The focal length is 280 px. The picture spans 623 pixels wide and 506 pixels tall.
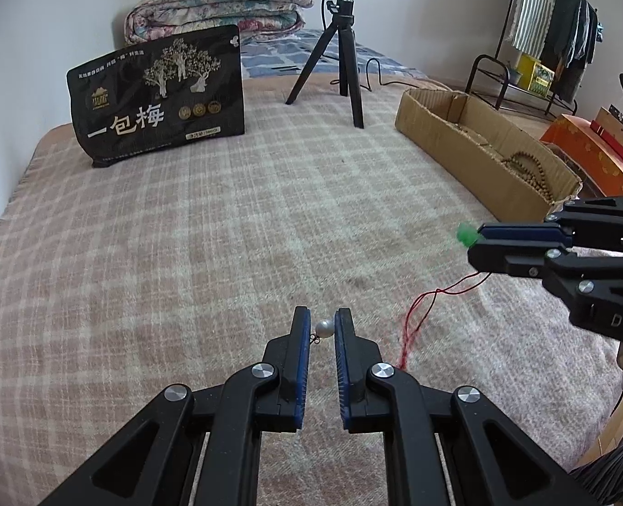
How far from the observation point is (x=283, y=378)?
0.254 ft

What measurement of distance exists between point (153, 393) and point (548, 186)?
1.719 ft

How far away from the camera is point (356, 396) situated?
0.073 m

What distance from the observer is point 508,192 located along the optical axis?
0.787 feet

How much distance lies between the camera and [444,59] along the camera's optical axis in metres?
1.564

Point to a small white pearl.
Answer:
(325, 327)

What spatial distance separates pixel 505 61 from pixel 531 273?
7.668ft

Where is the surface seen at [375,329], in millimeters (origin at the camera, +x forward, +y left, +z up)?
(190, -45, -54)

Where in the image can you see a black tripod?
[342,57]

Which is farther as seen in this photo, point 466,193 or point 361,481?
point 466,193

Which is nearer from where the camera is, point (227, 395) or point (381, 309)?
point (227, 395)

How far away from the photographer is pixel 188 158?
0.303 meters

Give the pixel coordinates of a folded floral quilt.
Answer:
(214,9)

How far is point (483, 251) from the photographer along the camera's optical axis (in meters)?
0.128

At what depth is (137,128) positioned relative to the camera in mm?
284

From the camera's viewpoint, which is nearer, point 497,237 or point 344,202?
point 497,237

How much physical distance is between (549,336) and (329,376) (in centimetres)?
20.7

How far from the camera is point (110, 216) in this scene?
23.9 centimetres

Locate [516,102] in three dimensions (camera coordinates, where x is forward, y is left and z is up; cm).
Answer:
(175.1, -183.2, 133.5)

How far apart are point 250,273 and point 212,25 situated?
3.528ft
